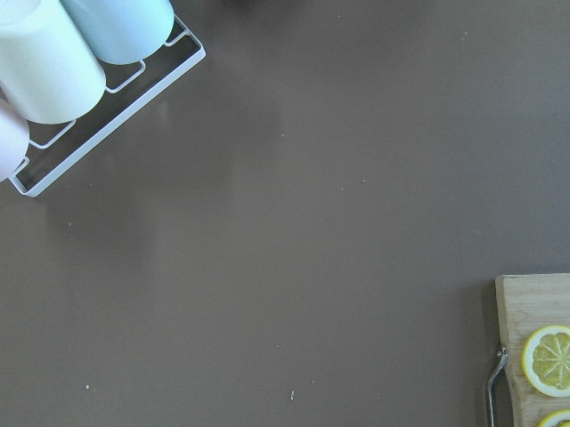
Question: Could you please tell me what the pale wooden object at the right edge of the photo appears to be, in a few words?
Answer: A wooden cutting board

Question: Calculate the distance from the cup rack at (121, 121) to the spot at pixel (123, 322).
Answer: I'd say 19.4 centimetres.

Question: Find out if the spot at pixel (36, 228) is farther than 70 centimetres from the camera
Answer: no

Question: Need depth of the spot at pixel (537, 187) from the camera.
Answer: I'd say 38.7 centimetres.

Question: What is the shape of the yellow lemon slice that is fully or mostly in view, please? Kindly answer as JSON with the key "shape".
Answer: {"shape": "round"}

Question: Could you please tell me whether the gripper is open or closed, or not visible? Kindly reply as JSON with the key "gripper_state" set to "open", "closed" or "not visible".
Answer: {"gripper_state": "not visible"}

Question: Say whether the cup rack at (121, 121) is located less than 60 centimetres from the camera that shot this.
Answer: yes

